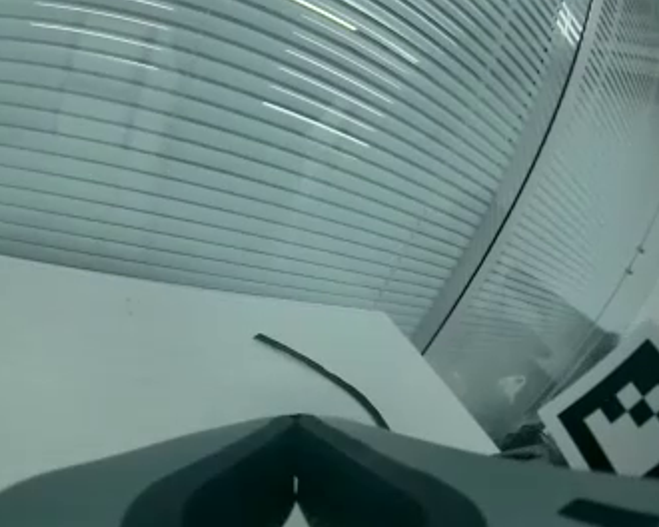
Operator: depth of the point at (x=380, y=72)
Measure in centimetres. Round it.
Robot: 33 centimetres
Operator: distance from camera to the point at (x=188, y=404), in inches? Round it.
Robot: 7 inches
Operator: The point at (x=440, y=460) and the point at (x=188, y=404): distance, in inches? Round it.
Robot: 7 inches
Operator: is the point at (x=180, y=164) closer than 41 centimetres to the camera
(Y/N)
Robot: Y
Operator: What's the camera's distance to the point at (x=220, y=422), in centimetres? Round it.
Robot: 18 centimetres
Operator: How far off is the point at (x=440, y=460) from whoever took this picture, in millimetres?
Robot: 66 millimetres
